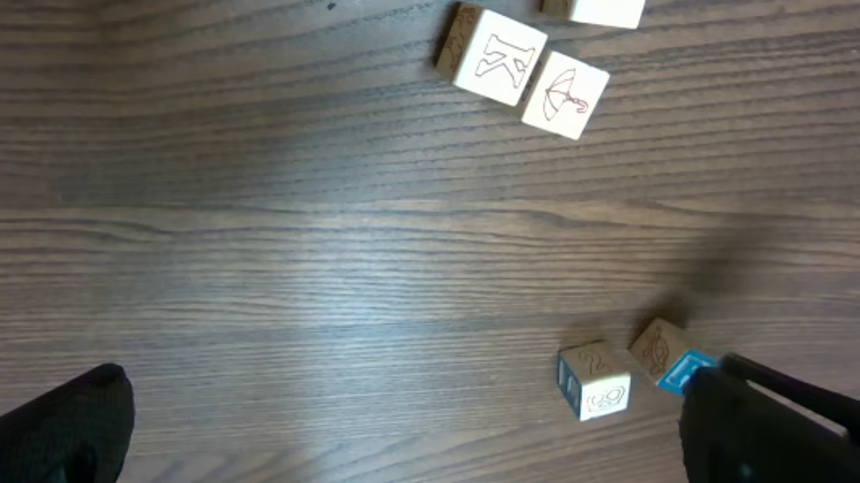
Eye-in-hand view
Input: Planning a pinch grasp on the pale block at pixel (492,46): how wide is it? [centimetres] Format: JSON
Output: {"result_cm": 4}
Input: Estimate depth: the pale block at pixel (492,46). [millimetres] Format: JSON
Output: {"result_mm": 198}
